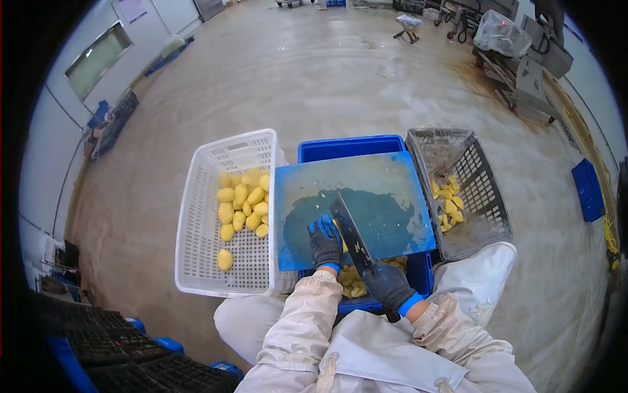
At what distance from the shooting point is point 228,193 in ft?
2.80

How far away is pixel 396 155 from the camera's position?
0.65 m

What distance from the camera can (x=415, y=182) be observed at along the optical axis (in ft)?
1.97

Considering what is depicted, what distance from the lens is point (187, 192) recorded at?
0.66m

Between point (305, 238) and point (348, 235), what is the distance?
0.16 m

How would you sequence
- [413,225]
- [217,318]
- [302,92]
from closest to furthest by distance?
[217,318] → [413,225] → [302,92]

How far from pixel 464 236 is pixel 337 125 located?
2.930ft

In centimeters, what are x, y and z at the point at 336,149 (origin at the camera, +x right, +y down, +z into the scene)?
(3.5, -21.1, 72.3)

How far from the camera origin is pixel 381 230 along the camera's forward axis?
0.56 metres

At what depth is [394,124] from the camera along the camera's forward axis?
3.584 ft

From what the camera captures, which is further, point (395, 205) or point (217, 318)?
point (395, 205)

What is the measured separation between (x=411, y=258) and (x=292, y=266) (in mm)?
448

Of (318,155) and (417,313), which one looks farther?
(318,155)

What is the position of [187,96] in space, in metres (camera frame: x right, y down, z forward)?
(-1.428, -1.127, 1.463)

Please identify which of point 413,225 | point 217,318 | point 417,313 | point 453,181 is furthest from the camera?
point 453,181

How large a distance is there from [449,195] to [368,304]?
67.9 centimetres

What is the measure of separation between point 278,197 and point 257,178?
36.3 cm

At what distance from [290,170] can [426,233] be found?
0.47 meters

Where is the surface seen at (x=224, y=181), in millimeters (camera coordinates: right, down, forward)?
(-509, -126, 899)

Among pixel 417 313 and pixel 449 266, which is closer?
pixel 417 313

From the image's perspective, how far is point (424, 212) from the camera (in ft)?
1.87

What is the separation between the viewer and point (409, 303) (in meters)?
0.32

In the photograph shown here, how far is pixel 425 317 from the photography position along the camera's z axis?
285 millimetres
